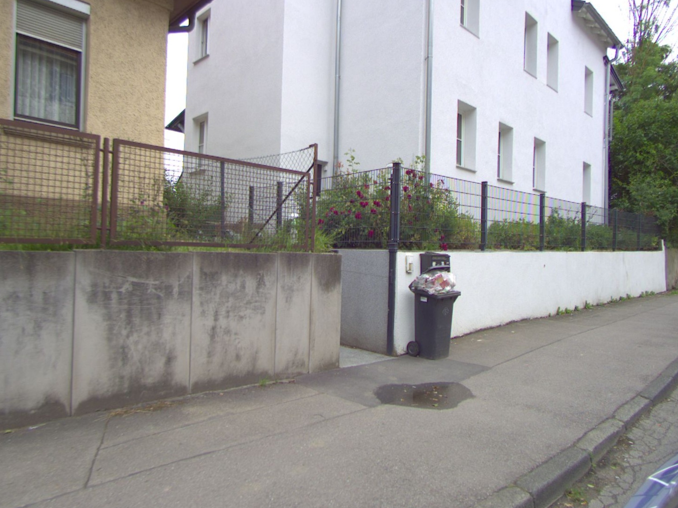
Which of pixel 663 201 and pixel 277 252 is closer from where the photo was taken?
pixel 277 252

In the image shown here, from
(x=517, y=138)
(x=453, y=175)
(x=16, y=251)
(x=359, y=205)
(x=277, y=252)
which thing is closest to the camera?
(x=16, y=251)

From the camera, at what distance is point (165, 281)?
151 inches

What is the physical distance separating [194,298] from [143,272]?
0.54m

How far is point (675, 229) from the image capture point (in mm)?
18231

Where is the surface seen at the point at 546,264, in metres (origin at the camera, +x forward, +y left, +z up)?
(9.82, -4.14, -0.19)

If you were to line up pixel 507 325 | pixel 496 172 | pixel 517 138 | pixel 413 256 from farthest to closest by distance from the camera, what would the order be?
1. pixel 517 138
2. pixel 496 172
3. pixel 507 325
4. pixel 413 256

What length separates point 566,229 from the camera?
41.0 feet

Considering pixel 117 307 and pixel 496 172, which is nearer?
pixel 117 307

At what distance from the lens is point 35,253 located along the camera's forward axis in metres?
3.09

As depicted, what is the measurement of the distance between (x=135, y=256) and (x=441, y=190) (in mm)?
5457

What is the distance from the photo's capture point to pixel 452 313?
6.19 meters

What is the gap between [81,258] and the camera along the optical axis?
3346 millimetres

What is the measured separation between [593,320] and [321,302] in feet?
21.9

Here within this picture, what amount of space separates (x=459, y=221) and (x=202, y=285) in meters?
5.80

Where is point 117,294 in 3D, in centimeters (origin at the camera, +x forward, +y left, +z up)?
(355, 177, -31)

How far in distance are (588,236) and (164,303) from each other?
11148mm

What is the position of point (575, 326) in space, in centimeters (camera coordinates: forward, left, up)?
(861, -410, -122)

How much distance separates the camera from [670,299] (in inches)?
544

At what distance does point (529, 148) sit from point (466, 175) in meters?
3.21

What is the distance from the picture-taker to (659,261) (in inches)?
650

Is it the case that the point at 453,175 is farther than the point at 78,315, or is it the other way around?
the point at 453,175

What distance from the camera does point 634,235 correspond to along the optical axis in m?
16.3
